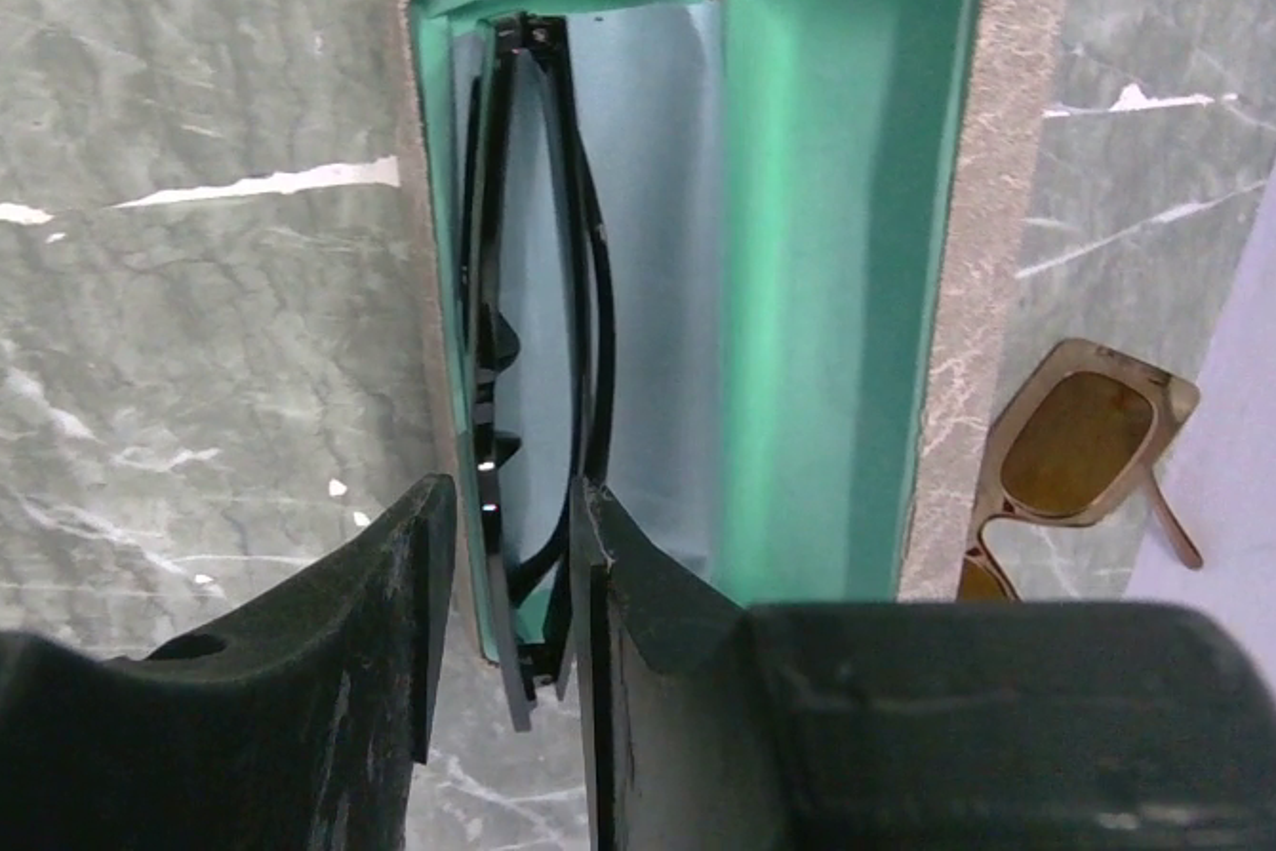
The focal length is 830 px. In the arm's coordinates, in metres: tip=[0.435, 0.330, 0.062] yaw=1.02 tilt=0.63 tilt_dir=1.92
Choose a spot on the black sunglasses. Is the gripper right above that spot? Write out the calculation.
Black sunglasses: at (492, 385)
Going straight down, the gripper lands at: (476, 450)
Gap right in the image ≈ 0.004 m
Gap up in the image ≈ 0.013 m
Image right, in the arm's axes = (cos(yaw), sin(yaw)) = (cos(1.02), sin(1.02)) = (0.523, 0.852)
Image up, in the arm's axes = (-sin(yaw), cos(yaw)) = (-0.852, 0.523)
Move = gap right * image right + gap up * image up = 0.004 * (0.523, 0.852) + 0.013 * (-0.852, 0.523) = (-0.009, 0.010) m
New position = tip + move = (0.435, 0.330) + (-0.009, 0.010) = (0.426, 0.340) m
Distance to move = sqrt((-0.009)^2 + 0.010^2) = 0.013 m
Lined up (within 0.02 m)? 0.013 < 0.02, so yes
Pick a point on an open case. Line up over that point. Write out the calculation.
Open case: at (846, 223)
Going straight down, the gripper lands at: (476, 450)
Gap right in the image ≈ 0.071 m
Gap up in the image ≈ 0.043 m
Image right, in the arm's axes = (cos(yaw), sin(yaw)) = (cos(1.02), sin(1.02)) = (0.523, 0.852)
Image up, in the arm's axes = (-sin(yaw), cos(yaw)) = (-0.852, 0.523)
Move = gap right * image right + gap up * image up = 0.071 * (0.523, 0.852) + 0.043 * (-0.852, 0.523) = (0.000, 0.083) m
New position = tip + move = (0.435, 0.330) + (0.000, 0.083) = (0.435, 0.413) m
Distance to move = sqrt(0.000^2 + 0.083^2) = 0.083 m
Lined up to begin with (within 0.02 m)? 0.083 >= 0.02, so no
